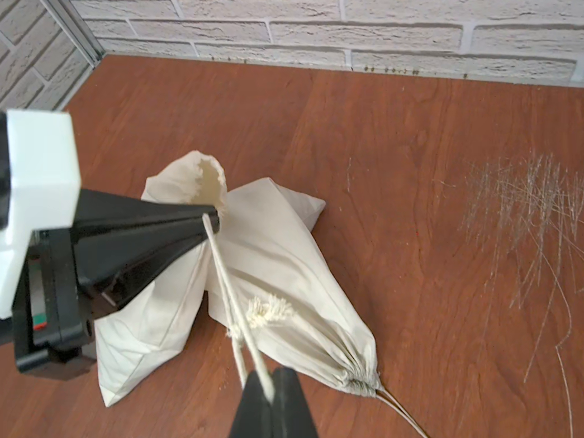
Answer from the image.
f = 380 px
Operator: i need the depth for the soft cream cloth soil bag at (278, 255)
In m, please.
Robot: 0.389
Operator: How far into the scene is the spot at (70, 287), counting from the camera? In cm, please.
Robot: 17.0
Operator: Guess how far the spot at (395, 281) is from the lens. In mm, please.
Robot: 436
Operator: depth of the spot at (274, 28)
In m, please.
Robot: 0.610
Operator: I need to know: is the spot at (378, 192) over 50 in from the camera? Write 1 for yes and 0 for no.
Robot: 0
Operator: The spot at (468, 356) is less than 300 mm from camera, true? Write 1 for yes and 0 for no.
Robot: 0
